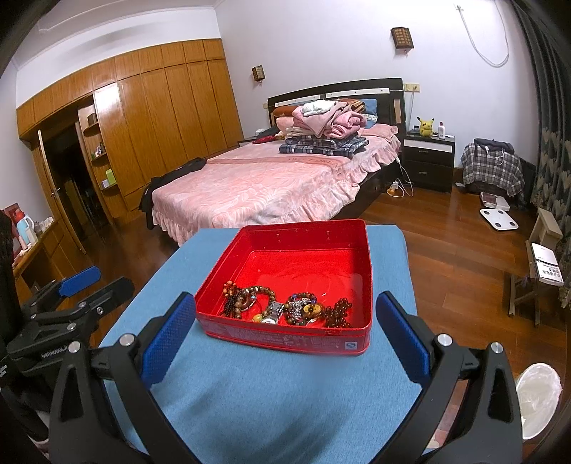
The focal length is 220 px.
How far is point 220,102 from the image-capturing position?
310.3 cm

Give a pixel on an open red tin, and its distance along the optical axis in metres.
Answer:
[303,250], 0.456 metres

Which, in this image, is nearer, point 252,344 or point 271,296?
point 252,344

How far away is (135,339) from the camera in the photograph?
6.1 centimetres

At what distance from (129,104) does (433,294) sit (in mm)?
3804

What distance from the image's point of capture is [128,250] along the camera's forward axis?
1.945 m

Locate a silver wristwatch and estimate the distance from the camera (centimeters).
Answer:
(272, 311), 32.5 centimeters

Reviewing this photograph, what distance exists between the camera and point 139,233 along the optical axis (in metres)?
2.242

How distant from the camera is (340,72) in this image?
1.930 metres

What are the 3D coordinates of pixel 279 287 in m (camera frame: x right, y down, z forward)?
(-0.013, 0.095, 0.386)

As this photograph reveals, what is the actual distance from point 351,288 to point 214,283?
23.2 centimetres

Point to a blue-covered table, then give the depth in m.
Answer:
(249, 392), 0.225 m

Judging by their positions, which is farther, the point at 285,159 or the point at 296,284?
the point at 285,159

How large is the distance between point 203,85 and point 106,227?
285.9 centimetres

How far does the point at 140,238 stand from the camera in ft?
6.918

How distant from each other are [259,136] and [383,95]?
1597 mm

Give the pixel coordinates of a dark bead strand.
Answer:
(337, 314)

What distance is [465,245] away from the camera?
101.3cm

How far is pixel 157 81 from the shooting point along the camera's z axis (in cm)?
224.1

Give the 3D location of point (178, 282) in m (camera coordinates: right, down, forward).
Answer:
(-0.246, 0.108, 0.450)

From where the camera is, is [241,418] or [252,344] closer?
[241,418]
